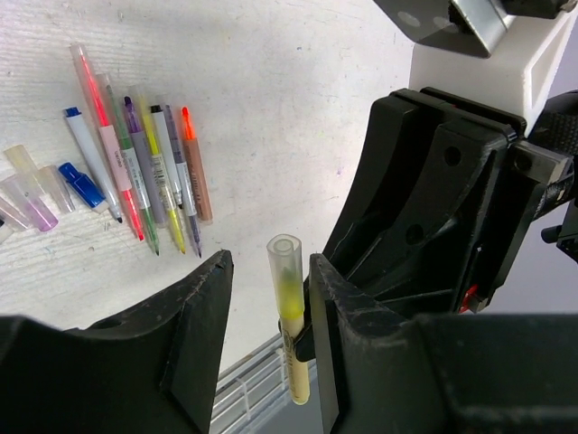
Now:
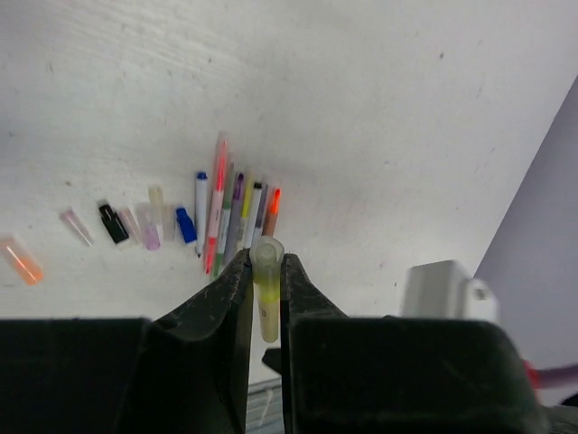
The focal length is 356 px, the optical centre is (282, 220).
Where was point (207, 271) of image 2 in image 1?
[140, 238]
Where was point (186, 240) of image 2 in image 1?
[92, 205]
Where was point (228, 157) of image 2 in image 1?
[98, 78]
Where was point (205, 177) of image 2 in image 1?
[78, 113]
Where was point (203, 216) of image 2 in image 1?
[100, 166]
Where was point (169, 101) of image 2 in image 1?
out of view
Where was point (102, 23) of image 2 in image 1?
out of view
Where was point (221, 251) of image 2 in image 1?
[146, 205]
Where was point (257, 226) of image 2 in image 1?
[178, 161]
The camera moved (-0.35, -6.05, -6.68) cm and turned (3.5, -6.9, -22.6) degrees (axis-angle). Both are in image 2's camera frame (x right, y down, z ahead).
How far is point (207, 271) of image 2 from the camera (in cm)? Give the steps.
Match in image 1: (140, 238)
Lens distortion: small
Without the rotation = (140, 238) rotated by (-3.5, 6.9, 22.6) degrees = (186, 212)
Shift in y = 212 - 271 = -59 px
Pixels from centre = 212 - 220 = -8 px
Depth = (focal length * move down - pixels from centre * move ahead) / shift = (356 * (-6.05) - (-8) * (-6.68)) / (-59) = (-2153.8 - 53.44) / (-59) = -2207.24 / (-59) = 37.4 cm
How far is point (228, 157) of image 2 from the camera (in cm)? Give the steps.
Match in image 1: (98, 78)
Lens distortion: small
Without the rotation = (98, 78) rotated by (-3.5, 6.9, 22.6) degrees = (211, 60)
Shift in y = 60 - 157 = -97 px
Pixels from centre = 60 - 220 = -160 px
Depth = (focal length * move down - pixels from centre * move ahead) / shift = (356 * (-6.05) - (-160) * (-6.68)) / (-97) = (-2153.8 - 1068.8) / (-97) = -3222.6 / (-97) = 33.2 cm
